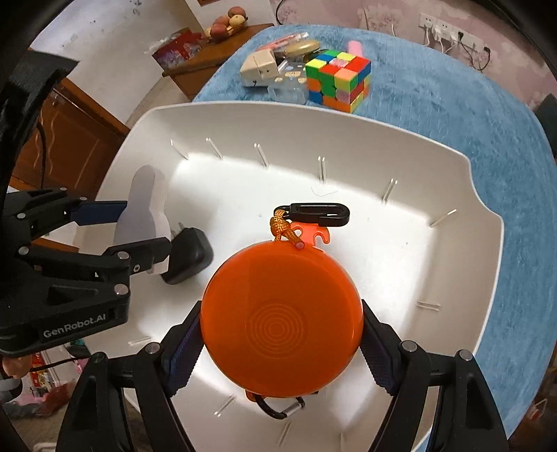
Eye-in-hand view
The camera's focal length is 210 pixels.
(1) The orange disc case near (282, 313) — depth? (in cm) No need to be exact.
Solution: 9 centimeters.
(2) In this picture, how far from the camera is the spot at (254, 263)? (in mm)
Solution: 94 millimeters.
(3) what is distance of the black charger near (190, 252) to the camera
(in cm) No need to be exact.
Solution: 18 centimeters.
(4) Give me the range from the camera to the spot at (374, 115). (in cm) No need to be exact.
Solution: 19 centimeters.
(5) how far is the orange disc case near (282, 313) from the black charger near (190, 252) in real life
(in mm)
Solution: 123 millimeters.
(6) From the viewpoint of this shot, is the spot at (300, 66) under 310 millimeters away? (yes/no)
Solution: Yes.
